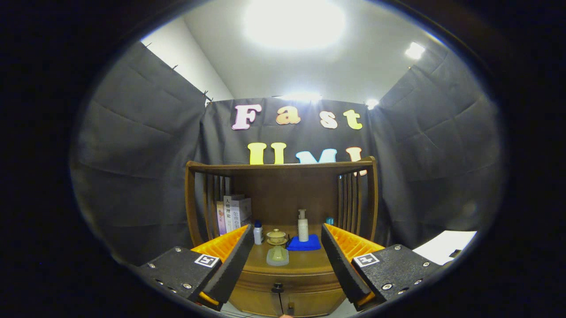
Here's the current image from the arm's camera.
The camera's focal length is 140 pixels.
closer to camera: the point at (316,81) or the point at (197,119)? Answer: The point at (197,119), I think.
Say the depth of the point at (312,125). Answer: Approximately 138.7 cm.
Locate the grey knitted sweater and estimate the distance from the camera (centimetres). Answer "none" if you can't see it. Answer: none
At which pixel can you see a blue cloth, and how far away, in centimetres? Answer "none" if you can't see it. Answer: (304,244), 54.3 cm
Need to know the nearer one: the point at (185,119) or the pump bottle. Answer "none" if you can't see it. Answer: The pump bottle, it seems.
